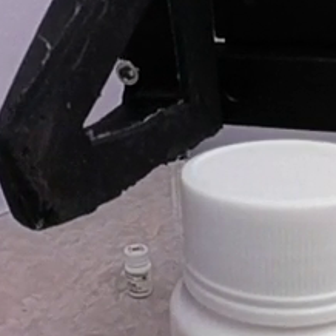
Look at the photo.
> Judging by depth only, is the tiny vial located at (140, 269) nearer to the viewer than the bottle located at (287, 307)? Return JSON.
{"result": false}
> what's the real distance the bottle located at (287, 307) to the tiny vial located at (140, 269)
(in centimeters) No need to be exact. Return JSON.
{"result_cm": 51}
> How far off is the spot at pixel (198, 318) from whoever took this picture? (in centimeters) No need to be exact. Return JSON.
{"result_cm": 7}
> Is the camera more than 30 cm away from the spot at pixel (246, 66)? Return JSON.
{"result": false}
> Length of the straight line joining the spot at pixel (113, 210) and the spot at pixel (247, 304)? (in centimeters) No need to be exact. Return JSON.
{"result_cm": 71}
